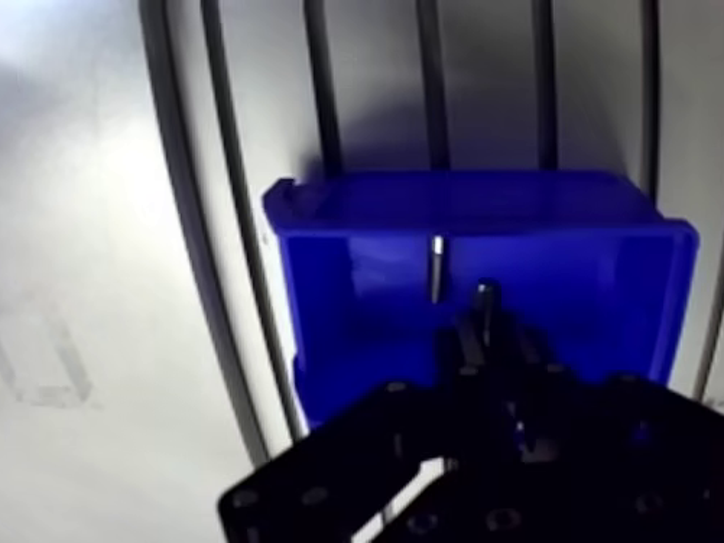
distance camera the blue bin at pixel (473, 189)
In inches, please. 8.7
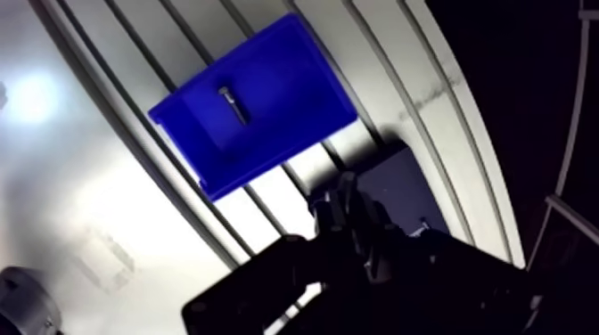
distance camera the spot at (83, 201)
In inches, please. 14.8
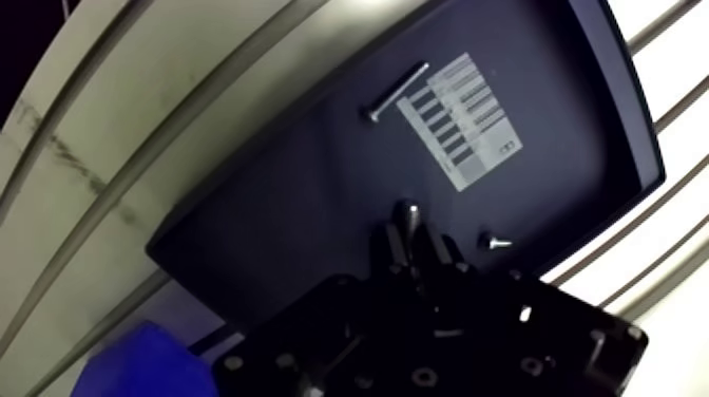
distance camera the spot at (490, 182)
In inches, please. 6.8
